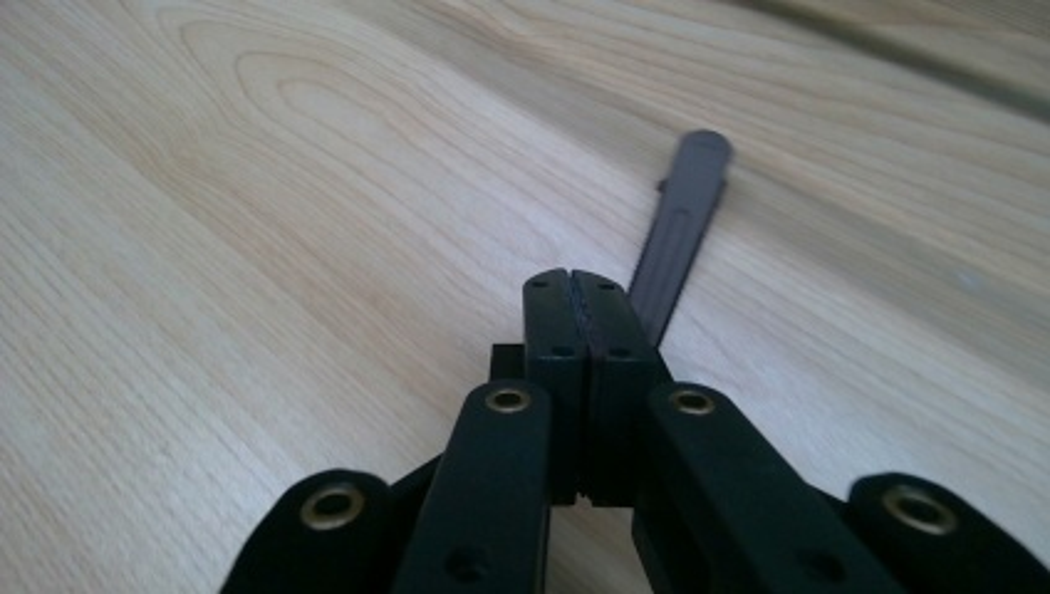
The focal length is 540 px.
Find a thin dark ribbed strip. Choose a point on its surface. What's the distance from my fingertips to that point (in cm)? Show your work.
Where the fingertips would meet: pixel (566, 328), depth: about 11.2 cm
Thin dark ribbed strip: pixel (679, 228), depth: about 12.1 cm
Forward = object depth - fingertip depth = 12.1 - 11.2 = 0.9 cm
Right of the fingertips: about 2.6 cm
Down from the fingertips: about -2.2 cm
Distance = sqrt(forward^2 + right^2 + down^2) = sqrt(0.9^2 + 2.6^2 + (-2.2)^2) = 3.5 cm
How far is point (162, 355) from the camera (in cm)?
11.8
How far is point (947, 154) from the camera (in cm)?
12.8
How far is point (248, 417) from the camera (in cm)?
11.0
